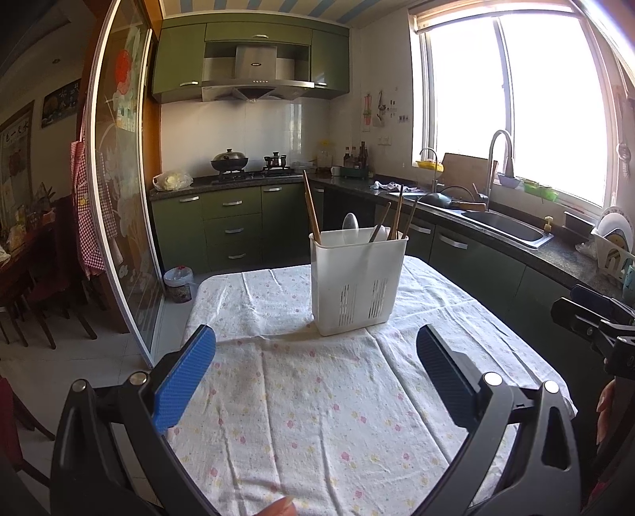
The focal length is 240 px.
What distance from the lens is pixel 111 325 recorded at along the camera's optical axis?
1274mm

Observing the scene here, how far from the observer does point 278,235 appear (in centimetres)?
206.0

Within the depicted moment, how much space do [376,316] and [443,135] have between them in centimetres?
161.6

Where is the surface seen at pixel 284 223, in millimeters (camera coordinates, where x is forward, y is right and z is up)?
(2035, -261, 310)

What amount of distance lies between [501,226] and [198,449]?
4.371 feet

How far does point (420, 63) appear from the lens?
4.197 ft

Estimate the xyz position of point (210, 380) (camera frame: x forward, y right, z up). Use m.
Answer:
(0.290, -0.147, -0.169)

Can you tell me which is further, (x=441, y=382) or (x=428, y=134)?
(x=428, y=134)

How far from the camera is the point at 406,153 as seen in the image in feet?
5.344

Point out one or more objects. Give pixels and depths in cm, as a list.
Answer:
- flowered tablecloth [318, 409]: 26.1 cm
- white spoon [350, 226]: 38.8 cm
- utensil holder [358, 283]: 35.8 cm

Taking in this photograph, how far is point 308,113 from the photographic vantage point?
2263 mm

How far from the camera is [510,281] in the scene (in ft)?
1.932

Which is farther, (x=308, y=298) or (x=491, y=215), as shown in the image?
(x=491, y=215)

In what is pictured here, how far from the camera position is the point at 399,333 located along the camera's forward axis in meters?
0.386

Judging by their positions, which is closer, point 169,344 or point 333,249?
point 333,249

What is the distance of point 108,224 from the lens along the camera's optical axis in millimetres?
835

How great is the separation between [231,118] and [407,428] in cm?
251.3

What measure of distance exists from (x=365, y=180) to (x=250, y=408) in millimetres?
1840
